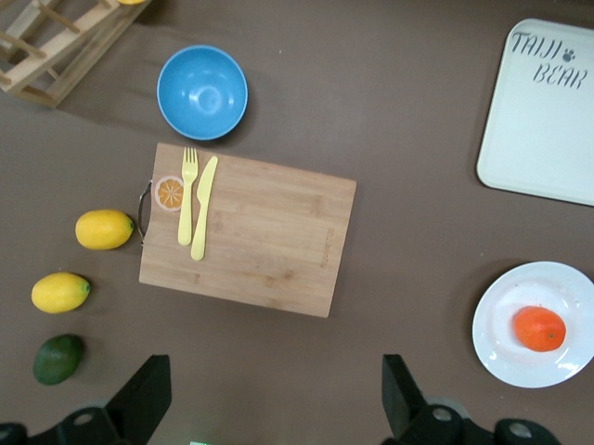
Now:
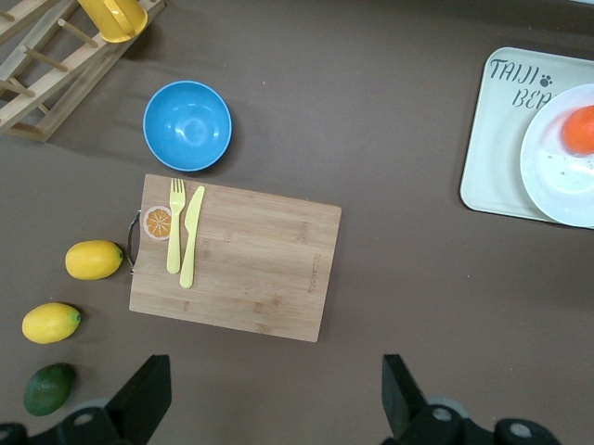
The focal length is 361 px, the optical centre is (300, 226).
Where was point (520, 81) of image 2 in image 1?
[542, 55]
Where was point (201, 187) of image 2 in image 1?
[215, 158]
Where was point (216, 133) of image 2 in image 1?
[231, 102]
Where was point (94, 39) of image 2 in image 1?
[107, 0]
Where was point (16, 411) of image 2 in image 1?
[24, 380]
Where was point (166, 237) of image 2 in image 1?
[178, 208]
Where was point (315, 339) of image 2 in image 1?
[326, 315]
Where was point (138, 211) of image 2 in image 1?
[150, 181]
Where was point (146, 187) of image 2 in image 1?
[158, 157]
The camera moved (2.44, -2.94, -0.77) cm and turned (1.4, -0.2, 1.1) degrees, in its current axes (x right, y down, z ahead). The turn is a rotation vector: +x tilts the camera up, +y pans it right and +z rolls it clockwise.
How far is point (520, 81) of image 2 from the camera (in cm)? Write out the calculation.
In image 1: (542, 55)
Lens distortion: small
With the camera's turn undone = (542, 55) rotated by (-1.4, 0.2, -1.1) degrees = (538, 61)
Shift in y = 61 − 81 = -20 px
Pixels from centre = 61 − 226 = -165 px
Depth = (focal length × move down − pixels from centre × move ahead) / shift = (361 × (-2.94) − (-165) × (-0.77)) / (-20) = (-1061.34 − 127.05) / (-20) = -1188.39 / (-20) = 59.4 cm
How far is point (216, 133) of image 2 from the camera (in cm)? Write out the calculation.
In image 1: (231, 102)
Lens distortion: small
With the camera's turn undone = (231, 102) rotated by (-1.4, 0.2, -1.1) degrees = (231, 113)
Shift in y = 113 − 133 = -20 px
Pixels from centre = 113 − 226 = -113 px
Depth = (focal length × move down − pixels from centre × move ahead) / shift = (361 × (-2.94) − (-113) × (-0.77)) / (-20) = (-1061.34 − 87.01) / (-20) = -1148.35 / (-20) = 57.4 cm
